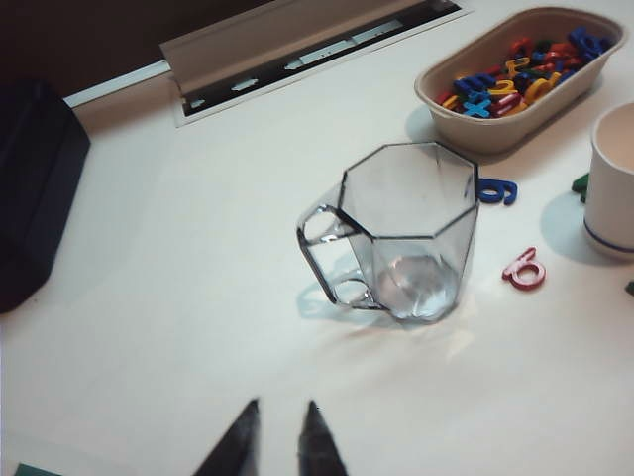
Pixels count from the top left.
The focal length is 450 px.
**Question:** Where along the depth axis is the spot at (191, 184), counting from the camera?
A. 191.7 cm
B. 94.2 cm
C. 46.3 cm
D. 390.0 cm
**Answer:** C

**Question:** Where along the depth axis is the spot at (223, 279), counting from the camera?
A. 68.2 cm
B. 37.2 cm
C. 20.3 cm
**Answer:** B

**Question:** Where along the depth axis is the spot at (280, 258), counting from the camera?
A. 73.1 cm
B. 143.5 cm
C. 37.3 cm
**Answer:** C

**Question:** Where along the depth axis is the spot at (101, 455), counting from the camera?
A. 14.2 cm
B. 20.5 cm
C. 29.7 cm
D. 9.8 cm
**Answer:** C

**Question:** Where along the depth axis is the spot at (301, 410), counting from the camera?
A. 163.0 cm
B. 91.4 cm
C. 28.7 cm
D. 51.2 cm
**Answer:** C

